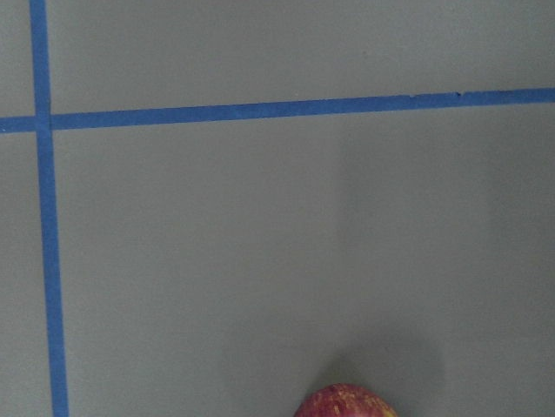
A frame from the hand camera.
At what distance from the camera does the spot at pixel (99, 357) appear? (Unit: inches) About 11.8 in.
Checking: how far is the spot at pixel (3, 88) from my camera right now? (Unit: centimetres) I'd estimate 29.5 cm.
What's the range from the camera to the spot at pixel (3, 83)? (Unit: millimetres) 295 mm or so.
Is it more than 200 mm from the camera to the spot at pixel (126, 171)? Yes.
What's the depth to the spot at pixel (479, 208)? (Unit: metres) About 0.287 m.
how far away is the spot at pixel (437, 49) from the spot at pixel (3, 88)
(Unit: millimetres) Close to 294 mm.
